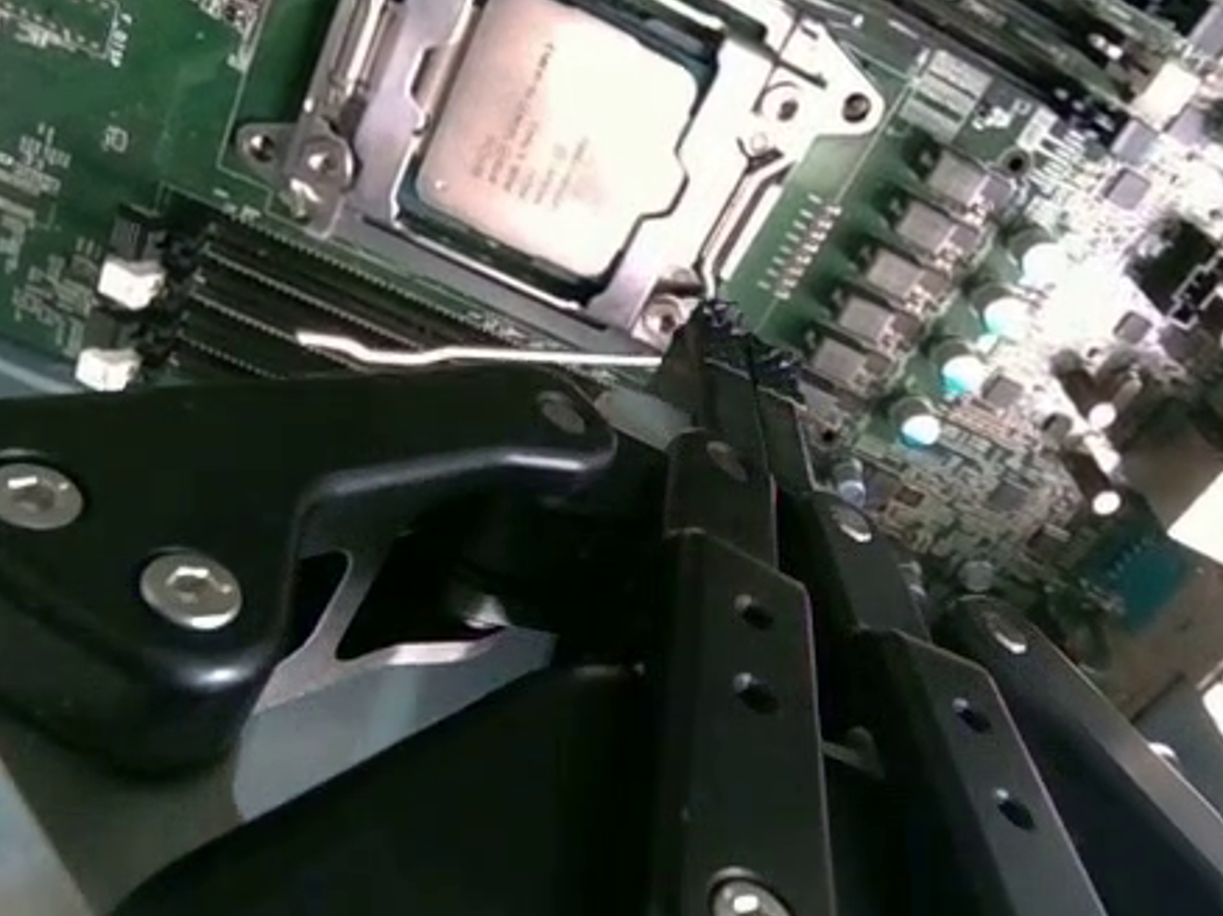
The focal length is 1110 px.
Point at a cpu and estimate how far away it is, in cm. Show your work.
Location: (559, 110)
Edge pixels: (451, 90), (674, 191)
Apparent size = sqrt((674 - 451)**2 + (191 - 90)**2) = 245 px
True size ~ 4.3 cm
Distance from the camera = focal length * true size / apparent size = 1110 * 4.3 / 245 = 19.5 cm
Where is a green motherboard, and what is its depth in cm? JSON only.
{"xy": [79, 51], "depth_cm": 19.7}
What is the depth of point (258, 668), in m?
0.071
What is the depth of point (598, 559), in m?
0.111
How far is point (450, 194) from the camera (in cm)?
20.1
